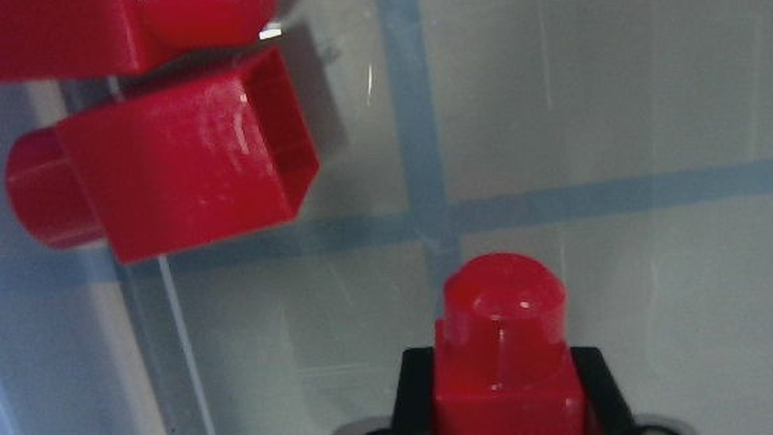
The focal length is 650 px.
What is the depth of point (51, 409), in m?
0.157
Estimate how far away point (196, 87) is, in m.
0.120
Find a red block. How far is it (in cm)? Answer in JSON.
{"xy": [203, 158], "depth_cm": 12.3}
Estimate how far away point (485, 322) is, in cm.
13.1
